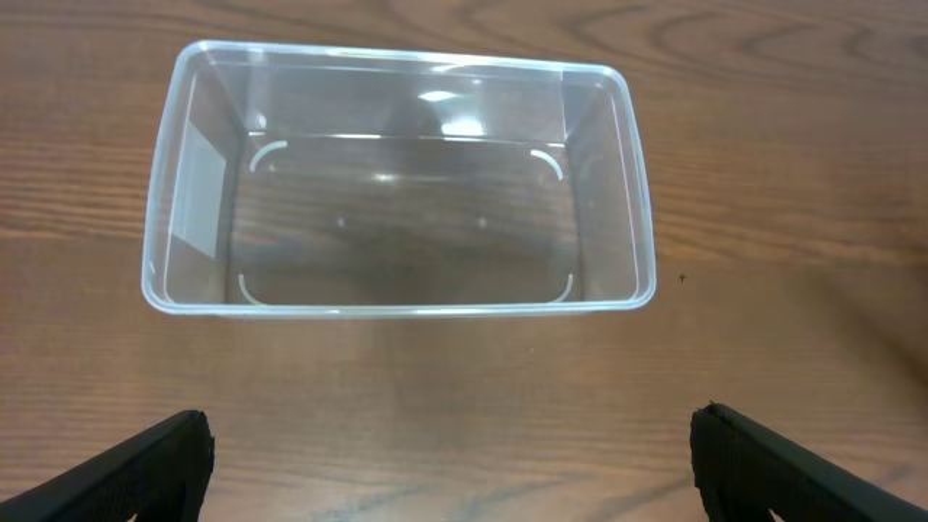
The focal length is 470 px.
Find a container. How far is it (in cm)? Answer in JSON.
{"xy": [392, 183], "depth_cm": 41.2}
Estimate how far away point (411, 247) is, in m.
0.399
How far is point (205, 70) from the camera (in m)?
0.323
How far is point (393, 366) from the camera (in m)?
0.370
